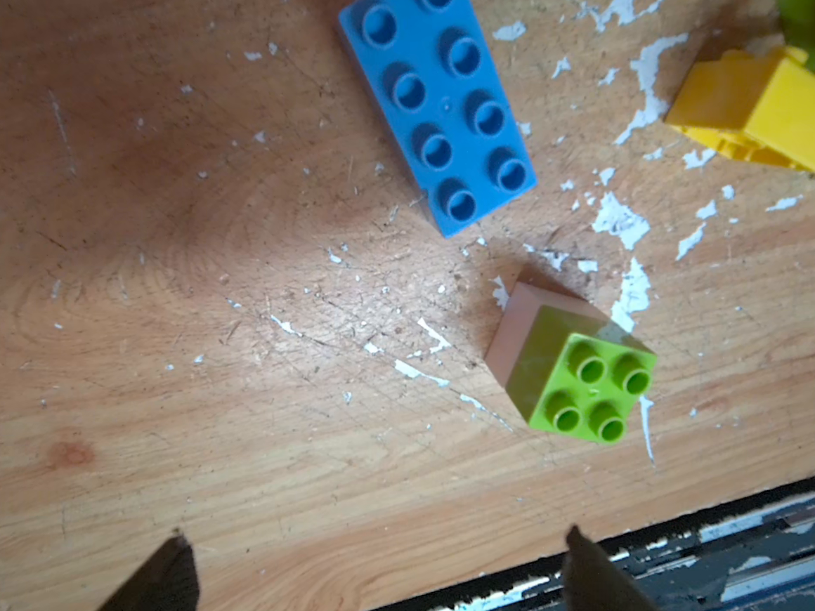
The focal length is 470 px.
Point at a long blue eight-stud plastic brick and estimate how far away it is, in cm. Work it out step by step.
Pixel: (414, 31)
Endpoints: (386, 120), (495, 68)
Size in pixels = sqrt((495 - 386)^2 + (120 - 68)^2) = 121 px
Real size ≈ 3.2 cm
Depth = focal length * real size / size in pixels = 470 * 3.2 / 121 = 12.4 cm
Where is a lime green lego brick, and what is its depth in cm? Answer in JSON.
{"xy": [577, 385], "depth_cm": 14.3}
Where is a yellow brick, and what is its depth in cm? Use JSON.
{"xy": [769, 114], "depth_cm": 12.7}
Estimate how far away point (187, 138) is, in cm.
13.9
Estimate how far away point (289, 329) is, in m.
0.165
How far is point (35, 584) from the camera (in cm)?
18.7
